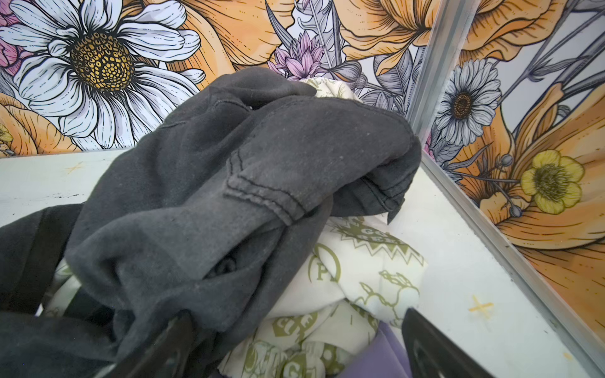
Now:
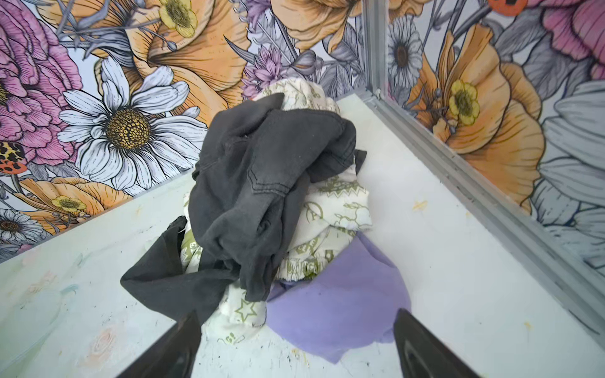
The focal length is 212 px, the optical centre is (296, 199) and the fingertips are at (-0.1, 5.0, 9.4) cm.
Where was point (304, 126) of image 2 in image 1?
[353, 118]
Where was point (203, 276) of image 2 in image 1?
[40, 337]
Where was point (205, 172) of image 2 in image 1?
[162, 132]
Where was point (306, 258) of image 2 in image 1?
[287, 347]
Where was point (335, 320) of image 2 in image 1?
out of view
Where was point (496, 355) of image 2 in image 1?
out of view
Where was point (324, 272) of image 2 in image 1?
out of view
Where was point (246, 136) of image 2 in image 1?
[250, 107]
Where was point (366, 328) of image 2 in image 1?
out of view
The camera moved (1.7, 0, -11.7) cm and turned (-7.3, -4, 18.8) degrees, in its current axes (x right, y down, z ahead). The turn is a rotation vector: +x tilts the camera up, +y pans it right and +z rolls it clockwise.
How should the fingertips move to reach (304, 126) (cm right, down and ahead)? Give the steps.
In image 1: (353, 118)
Lens distortion: small
Without the rotation = (353, 118) rotated by (7.3, 4, -18.8) degrees = (337, 66)
Parallax in y = 66 - 126 = -60 px
Pixels from centre = 66 - 199 = -133 px
Depth = (focal length * move down - pixels from centre * move ahead) / parallax = (212 * 0 - (-133) * (-11.7)) / (-60) = (0 - 1556.1) / (-60) = -1556.1 / (-60) = 25.9 cm
Right of the camera ~ 1.0 cm
Down from the camera ~ -8.4 cm
Offset = (right, down, depth) - fingertips = (1.0, -8.4, 25.9) - (-0.1, 5.0, 9.4) = (1.1, -13.4, 16.5) cm
Would closing now pinch that exact spot? no
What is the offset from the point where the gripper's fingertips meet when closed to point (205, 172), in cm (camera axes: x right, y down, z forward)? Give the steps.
In image 1: (162, 132)
Lens distortion: small
Without the rotation = (162, 132) rotated by (7.3, 4, -18.8) degrees = (159, 150)
Parallax in x = 159 - 205 = -46 px
Pixels from centre = 159 - 296 = -137 px
Depth = (focal length * move right - pixels from centre * move ahead) / parallax = (212 * 1.7 - (-137) * (-11.7)) / (-46) = (360.4 - 1602.9) / (-46) = -1242.5 / (-46) = 27.0 cm
Right of the camera = (x - centre x) * depth / focal length = (205 - 296) * 27.0 / 212 = -11.6 cm
Down from the camera = (y - centre y) * depth / focal length = (172 - 199) * 27.0 / 212 = -3.4 cm
Offset = (right, down, depth) - fingertips = (-11.6, -3.4, 27.0) - (-0.1, 5.0, 9.4) = (-11.5, -8.4, 17.6) cm
Would closing now pinch that exact spot? no
